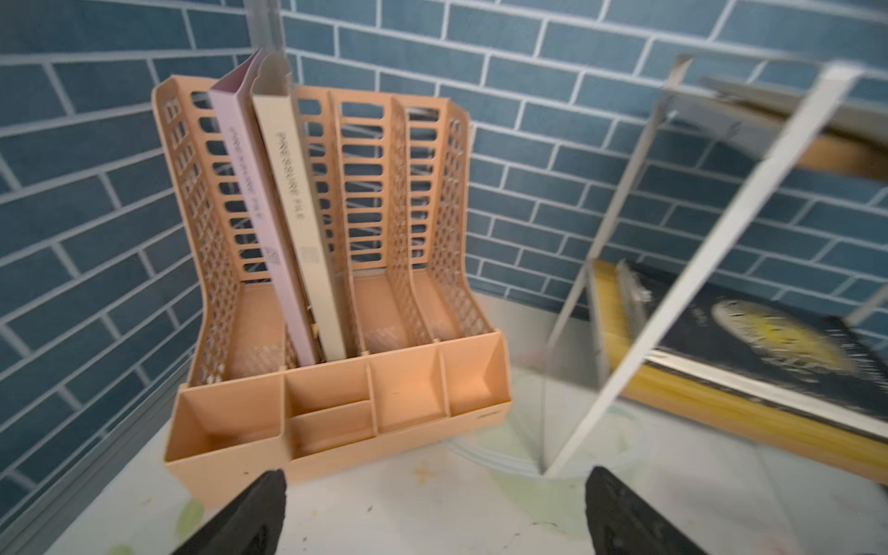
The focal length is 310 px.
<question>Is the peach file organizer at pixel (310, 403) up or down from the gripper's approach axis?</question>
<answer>down</answer>
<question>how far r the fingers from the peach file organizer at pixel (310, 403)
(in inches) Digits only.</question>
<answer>11.5</answer>
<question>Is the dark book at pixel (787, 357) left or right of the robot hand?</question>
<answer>right</answer>
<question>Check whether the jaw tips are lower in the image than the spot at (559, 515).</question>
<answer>no</answer>
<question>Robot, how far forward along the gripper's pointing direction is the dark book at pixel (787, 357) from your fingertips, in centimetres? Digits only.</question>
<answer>16.7</answer>
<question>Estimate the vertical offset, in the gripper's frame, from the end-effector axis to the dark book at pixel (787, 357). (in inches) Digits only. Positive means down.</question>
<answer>3.4</answer>
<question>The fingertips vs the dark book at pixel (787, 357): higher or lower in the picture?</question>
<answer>lower</answer>
